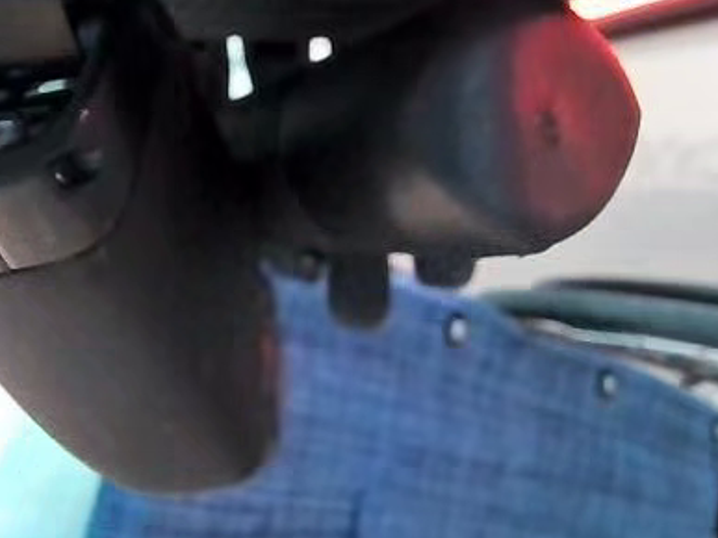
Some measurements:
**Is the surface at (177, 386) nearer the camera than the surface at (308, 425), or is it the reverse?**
The surface at (177, 386).

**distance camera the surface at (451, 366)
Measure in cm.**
26.4 centimeters.

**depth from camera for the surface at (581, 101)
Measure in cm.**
7.3 centimeters.

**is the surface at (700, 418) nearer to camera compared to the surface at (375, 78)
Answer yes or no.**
No.

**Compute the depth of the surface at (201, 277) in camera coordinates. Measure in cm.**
6.8 centimeters.

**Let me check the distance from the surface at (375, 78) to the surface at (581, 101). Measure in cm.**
2.6 centimeters.

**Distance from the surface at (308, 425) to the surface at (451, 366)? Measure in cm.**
7.9 centimeters.

